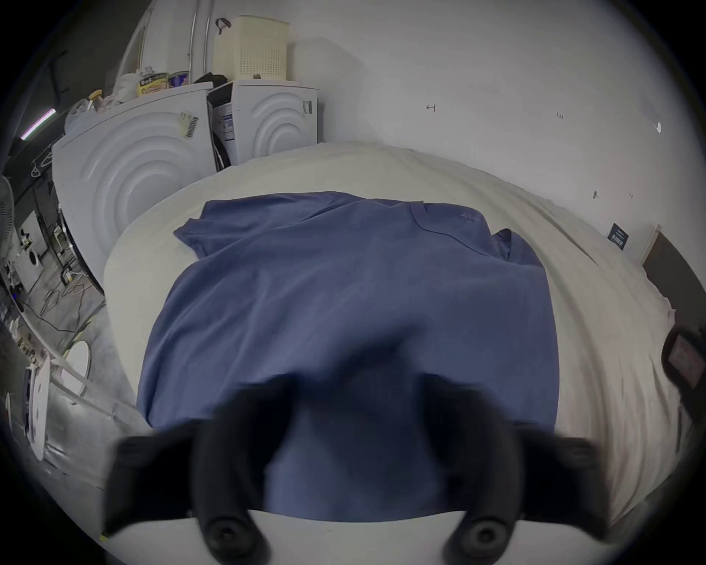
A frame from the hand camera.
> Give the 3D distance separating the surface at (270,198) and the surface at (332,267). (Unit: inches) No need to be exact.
The vector from the surface at (270,198) to the surface at (332,267) has a length of 7 in.
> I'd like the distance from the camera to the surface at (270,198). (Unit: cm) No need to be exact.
The distance between the lens and the surface at (270,198) is 30 cm.
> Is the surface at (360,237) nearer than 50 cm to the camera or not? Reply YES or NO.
YES.
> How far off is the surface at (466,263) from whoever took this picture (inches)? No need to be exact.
From the lens, the surface at (466,263) is about 8 in away.
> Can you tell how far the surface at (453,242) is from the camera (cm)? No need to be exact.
The estimated depth of the surface at (453,242) from the camera is 22 cm.
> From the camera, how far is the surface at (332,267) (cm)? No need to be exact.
The surface at (332,267) appears at a camera distance of 21 cm.
